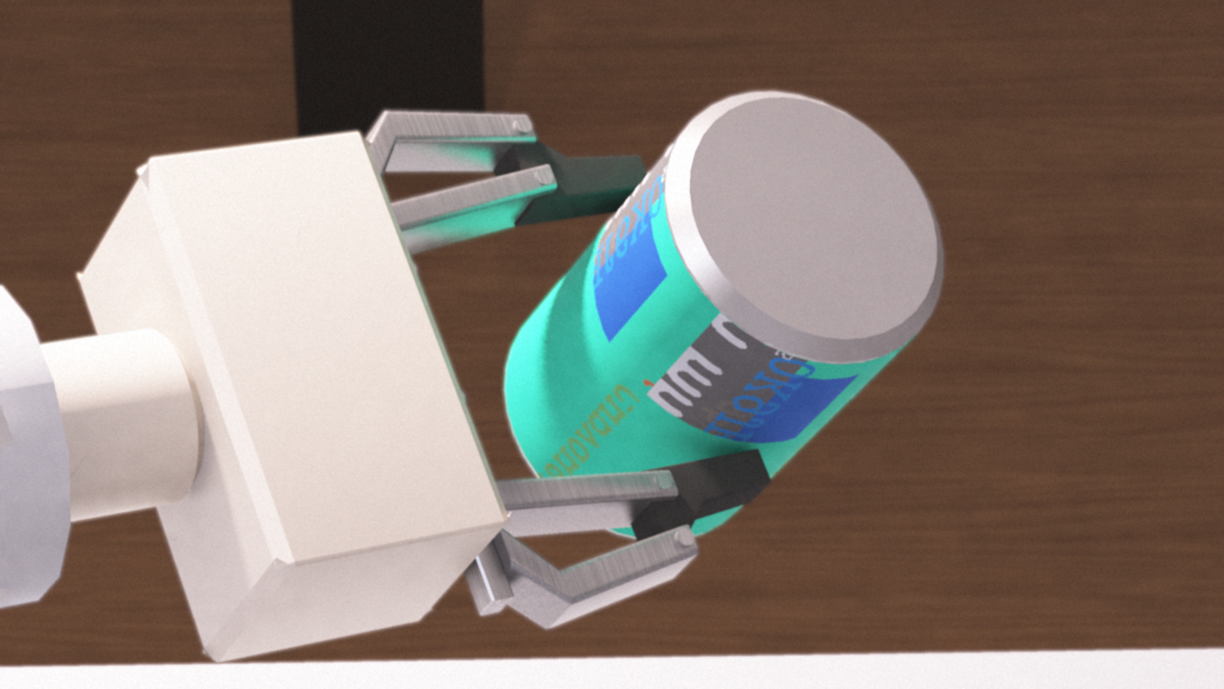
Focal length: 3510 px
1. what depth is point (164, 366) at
Around 78.6 cm
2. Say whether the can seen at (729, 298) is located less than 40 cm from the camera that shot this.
Nope
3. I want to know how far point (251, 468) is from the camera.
Around 77.5 cm
